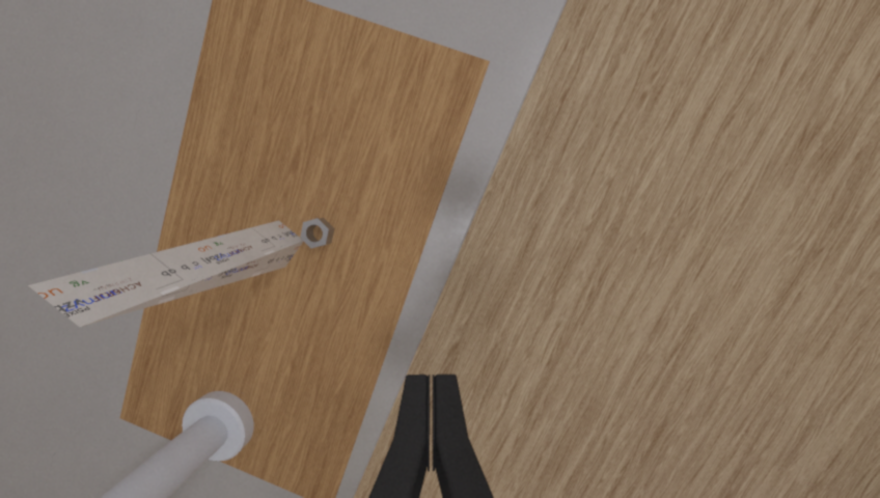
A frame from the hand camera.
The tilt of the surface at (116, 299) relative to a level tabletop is 78°.
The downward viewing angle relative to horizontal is 81°.
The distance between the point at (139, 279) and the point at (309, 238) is 16 cm.
